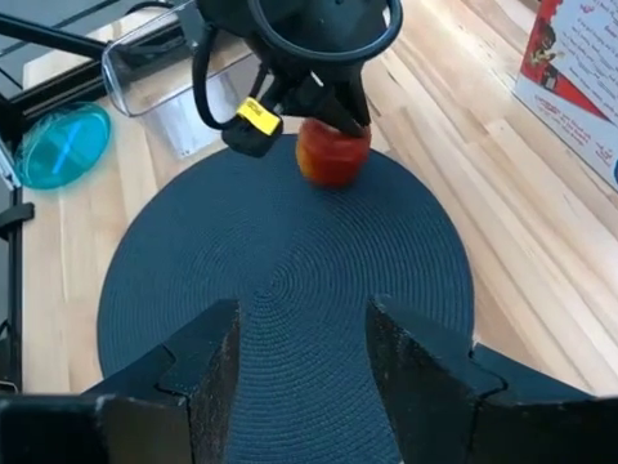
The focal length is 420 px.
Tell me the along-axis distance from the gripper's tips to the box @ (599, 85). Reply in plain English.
The forward offset of the box @ (599, 85) from the gripper's fingertips along the gripper's axis is 0.276 meters.

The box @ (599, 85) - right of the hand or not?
yes

